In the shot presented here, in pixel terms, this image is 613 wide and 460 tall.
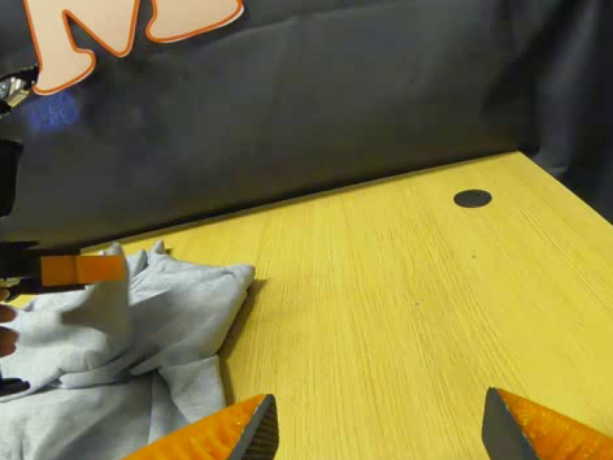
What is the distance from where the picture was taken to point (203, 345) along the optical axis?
0.392 meters

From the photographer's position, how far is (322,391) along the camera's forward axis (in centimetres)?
33.2

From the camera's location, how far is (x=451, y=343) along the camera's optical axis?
33.7 centimetres

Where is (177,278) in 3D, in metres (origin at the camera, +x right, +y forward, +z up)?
(-0.179, 0.552, -0.075)

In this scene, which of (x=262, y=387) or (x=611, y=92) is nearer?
(x=262, y=387)

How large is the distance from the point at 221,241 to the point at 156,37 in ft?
1.267

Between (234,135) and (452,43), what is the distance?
1.261ft

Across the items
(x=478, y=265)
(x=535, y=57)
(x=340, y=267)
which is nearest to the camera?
(x=478, y=265)

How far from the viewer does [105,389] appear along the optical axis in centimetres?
38.5

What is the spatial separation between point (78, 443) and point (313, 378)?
255 mm

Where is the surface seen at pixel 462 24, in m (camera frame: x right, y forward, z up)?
(0.230, 0.544, 0.368)

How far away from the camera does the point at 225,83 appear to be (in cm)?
61.2

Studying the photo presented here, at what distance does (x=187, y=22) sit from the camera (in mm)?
557

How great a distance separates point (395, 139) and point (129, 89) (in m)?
0.451

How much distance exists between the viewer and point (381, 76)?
1.958 ft

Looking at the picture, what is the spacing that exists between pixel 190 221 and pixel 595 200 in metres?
0.785

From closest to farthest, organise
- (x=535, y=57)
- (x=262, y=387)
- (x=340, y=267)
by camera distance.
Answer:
(x=262, y=387) → (x=340, y=267) → (x=535, y=57)

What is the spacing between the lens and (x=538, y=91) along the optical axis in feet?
1.956

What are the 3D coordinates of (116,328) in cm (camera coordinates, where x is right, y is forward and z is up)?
(-19.9, 38.8, -11.1)

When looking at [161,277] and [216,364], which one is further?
[161,277]

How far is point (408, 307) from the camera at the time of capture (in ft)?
1.307

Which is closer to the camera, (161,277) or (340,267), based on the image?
(340,267)

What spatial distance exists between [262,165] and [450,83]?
1.109ft
